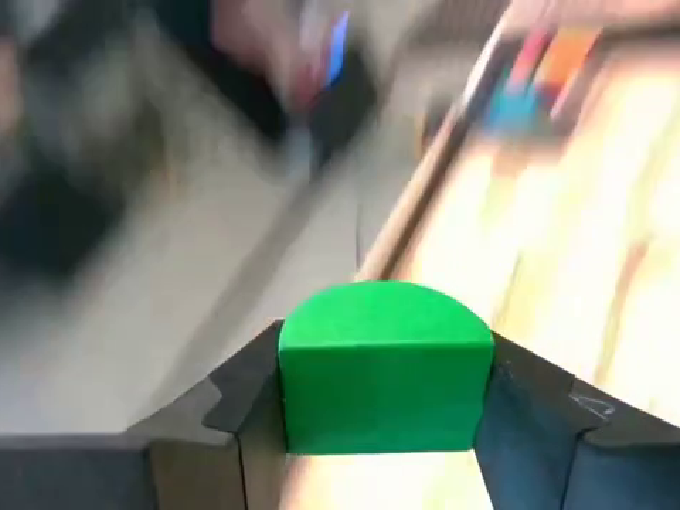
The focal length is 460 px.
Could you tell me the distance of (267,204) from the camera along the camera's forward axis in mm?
2219

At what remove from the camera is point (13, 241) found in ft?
8.071

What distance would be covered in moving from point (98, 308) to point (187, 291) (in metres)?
0.590

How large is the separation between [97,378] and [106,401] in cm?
15.7

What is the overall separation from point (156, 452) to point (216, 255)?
7.191 ft

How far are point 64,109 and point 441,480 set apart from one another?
3123 millimetres

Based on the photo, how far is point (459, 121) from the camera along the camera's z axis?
650 millimetres

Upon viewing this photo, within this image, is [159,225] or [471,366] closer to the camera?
[471,366]

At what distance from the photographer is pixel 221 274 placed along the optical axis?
6.756 ft

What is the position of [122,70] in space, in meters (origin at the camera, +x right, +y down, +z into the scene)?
(-1.409, -1.197, 2.945)

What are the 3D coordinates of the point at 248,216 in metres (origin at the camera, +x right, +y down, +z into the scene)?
(-0.444, -0.189, 2.227)

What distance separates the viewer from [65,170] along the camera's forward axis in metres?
2.714

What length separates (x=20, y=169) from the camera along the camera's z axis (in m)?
2.554

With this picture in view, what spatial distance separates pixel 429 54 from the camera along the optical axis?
7.703 feet

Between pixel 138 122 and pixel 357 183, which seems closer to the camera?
pixel 357 183

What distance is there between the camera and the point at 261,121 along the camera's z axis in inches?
94.94

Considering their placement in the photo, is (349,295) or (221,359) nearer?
(349,295)
